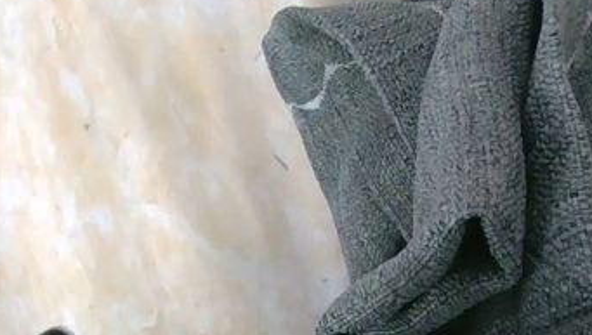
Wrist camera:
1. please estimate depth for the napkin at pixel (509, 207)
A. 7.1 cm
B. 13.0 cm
B
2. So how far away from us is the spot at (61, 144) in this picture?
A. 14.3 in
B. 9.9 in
A
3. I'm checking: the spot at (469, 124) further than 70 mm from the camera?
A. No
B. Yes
B
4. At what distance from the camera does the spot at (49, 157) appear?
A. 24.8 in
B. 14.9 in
B
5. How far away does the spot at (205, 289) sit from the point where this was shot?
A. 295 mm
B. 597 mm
A
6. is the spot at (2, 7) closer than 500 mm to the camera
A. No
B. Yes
B
